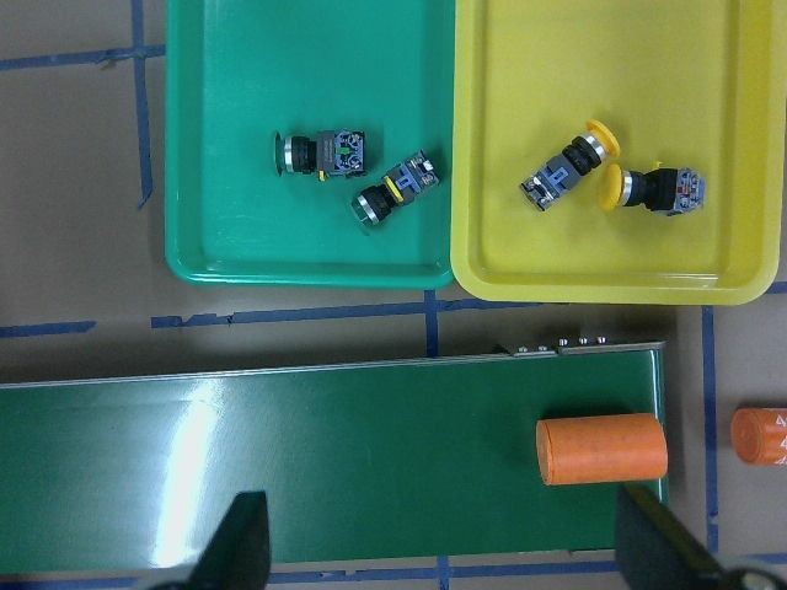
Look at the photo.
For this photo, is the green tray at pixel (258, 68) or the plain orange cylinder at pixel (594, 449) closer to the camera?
The plain orange cylinder

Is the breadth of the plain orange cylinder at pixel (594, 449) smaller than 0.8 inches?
No

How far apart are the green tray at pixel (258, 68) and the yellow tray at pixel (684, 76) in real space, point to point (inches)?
Around 14.3 inches

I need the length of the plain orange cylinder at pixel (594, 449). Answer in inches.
Around 3.5 inches

